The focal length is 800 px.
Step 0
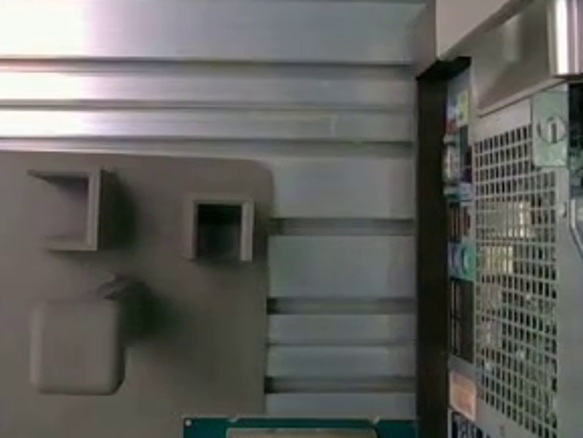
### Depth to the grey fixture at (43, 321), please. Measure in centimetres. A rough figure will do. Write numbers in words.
Twenty-five centimetres.

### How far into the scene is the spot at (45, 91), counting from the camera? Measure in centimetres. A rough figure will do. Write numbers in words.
Forty centimetres.

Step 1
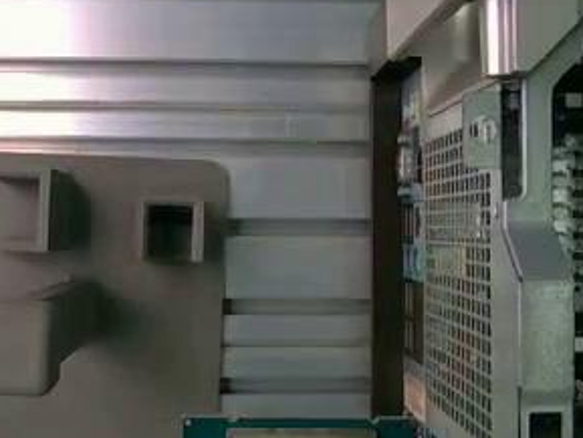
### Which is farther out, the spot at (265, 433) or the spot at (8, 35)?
The spot at (8, 35).

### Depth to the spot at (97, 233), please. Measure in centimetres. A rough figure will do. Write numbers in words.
Thirty-nine centimetres.

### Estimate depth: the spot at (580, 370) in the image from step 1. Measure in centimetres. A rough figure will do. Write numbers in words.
Forty centimetres.

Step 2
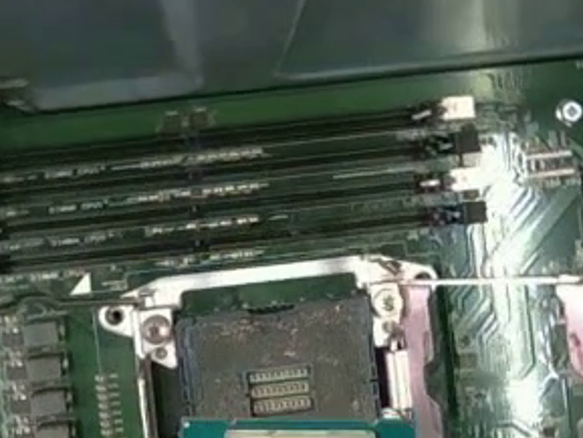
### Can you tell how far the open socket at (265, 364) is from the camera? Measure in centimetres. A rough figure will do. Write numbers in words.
Twenty-four centimetres.

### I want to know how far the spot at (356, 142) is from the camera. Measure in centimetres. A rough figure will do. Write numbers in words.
Twenty-four centimetres.

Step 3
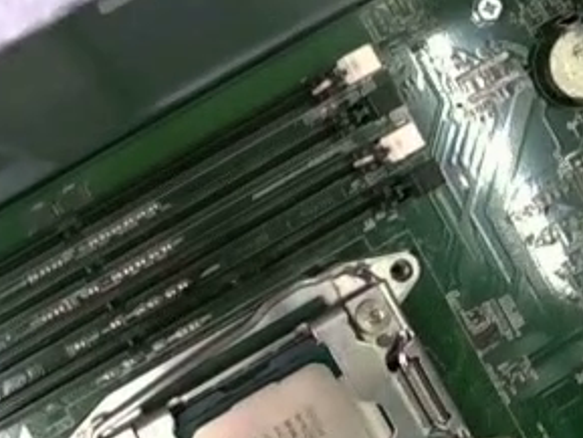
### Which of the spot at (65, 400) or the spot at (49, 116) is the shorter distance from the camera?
The spot at (49, 116).

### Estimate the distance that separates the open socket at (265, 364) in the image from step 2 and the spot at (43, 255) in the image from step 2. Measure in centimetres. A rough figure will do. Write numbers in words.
Seven centimetres.

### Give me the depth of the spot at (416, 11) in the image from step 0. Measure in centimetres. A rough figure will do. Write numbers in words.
Forty-one centimetres.

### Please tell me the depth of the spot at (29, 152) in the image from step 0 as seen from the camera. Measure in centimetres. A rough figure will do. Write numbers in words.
Thirty-nine centimetres.

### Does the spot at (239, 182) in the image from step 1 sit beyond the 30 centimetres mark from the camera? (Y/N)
Y.

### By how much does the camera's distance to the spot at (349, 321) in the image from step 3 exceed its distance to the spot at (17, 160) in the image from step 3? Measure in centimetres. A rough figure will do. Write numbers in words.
Four centimetres.

